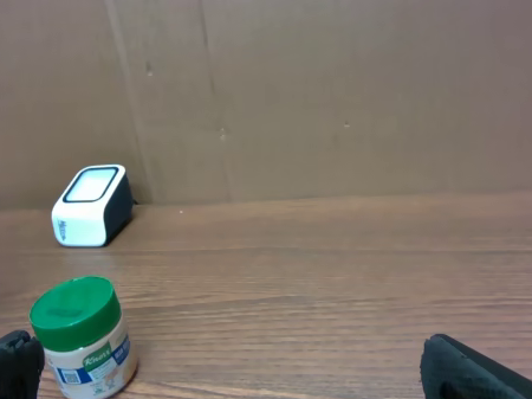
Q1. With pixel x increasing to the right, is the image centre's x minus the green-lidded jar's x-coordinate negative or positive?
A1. positive

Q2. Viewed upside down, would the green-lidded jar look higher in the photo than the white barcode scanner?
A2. yes

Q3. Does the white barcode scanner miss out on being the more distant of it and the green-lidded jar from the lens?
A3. no

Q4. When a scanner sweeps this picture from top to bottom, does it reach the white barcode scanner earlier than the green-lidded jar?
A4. yes

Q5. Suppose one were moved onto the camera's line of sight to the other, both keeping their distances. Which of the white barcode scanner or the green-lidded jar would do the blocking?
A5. the green-lidded jar

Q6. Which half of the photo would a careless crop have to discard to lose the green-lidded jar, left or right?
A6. left

